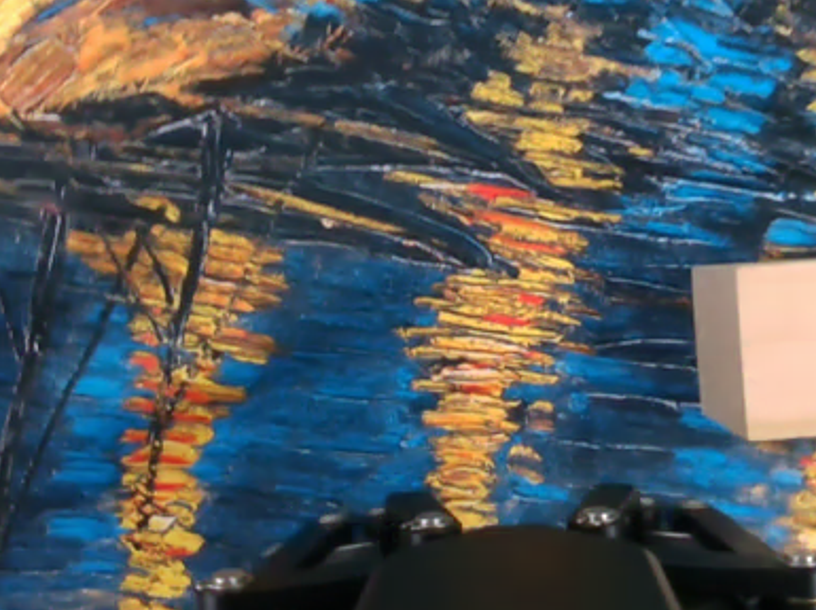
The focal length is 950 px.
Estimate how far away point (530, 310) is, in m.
0.377
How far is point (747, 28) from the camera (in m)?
0.383
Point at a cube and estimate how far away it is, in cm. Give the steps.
Position in the image: (806, 320)
Edge pixels: (802, 261), (814, 434)
Apparent size = √((814 - 802)² + (434 - 261)²) = 173 px
Physical size ≈ 5.9 cm
Depth = focal length · physical size / apparent size = 950 · 5.9 / 173 = 32.4 cm
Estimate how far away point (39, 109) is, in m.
0.364
